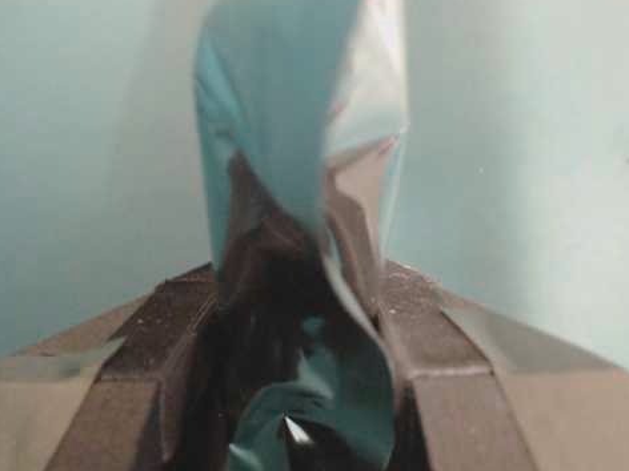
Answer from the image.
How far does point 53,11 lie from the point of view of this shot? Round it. Approximately 20 centimetres.
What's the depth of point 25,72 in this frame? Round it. 19 centimetres from the camera.
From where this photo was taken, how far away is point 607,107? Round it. Close to 20 centimetres.
